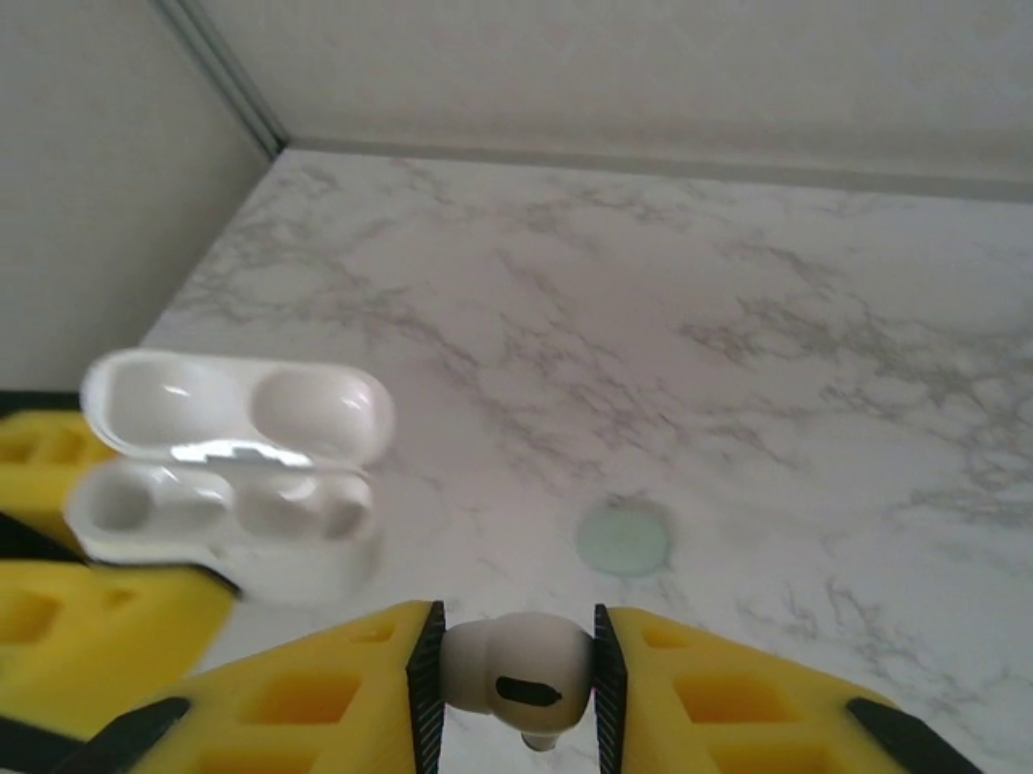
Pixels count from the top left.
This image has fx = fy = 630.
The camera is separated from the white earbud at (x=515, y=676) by 83mm.
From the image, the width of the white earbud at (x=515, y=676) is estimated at 20mm.
